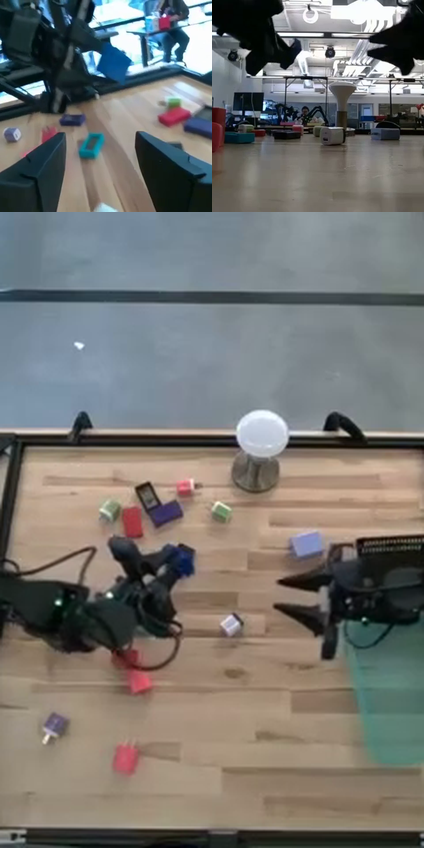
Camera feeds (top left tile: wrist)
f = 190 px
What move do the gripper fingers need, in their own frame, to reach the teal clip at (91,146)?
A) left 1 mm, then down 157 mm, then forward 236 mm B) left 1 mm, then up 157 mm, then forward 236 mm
A
